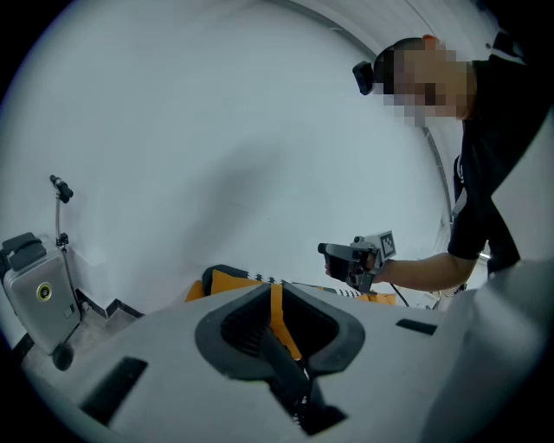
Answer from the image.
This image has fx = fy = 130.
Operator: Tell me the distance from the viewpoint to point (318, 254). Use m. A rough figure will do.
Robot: Roughly 0.70 m.
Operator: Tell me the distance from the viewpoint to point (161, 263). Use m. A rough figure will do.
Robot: Roughly 0.49 m.
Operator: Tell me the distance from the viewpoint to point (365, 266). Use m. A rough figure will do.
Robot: Roughly 0.27 m.
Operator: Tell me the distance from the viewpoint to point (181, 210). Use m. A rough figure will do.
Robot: Roughly 0.48 m.
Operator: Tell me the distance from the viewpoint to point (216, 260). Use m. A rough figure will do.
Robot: Roughly 0.56 m.
